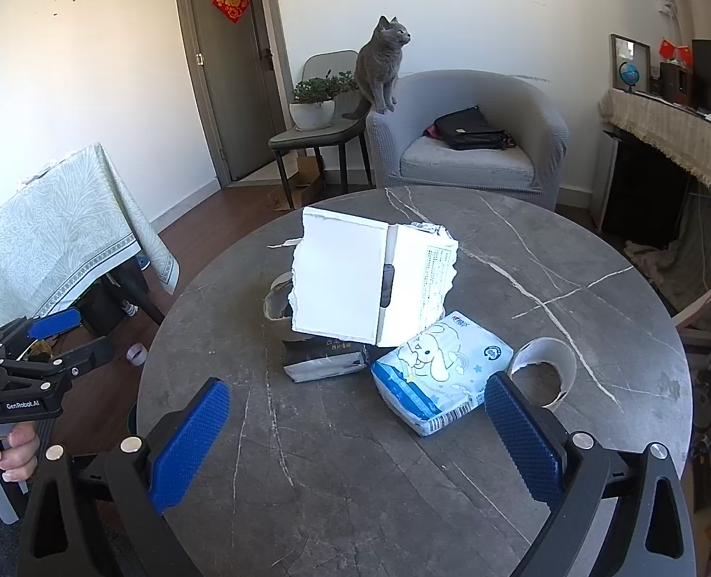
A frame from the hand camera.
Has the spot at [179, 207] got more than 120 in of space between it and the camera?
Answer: No
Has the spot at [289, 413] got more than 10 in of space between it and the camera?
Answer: No
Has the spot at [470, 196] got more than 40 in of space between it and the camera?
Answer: No
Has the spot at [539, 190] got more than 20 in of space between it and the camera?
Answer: Yes
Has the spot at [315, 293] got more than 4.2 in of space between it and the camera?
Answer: Yes
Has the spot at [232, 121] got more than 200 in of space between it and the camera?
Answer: No
